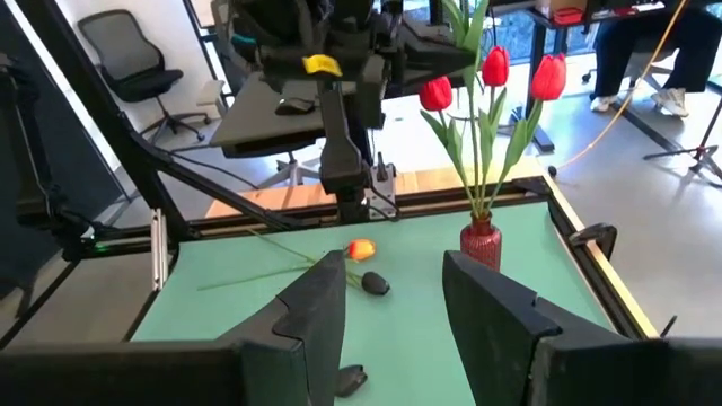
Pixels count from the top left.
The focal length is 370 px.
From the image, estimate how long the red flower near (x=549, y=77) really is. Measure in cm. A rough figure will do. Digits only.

5

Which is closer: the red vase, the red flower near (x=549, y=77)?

red flower

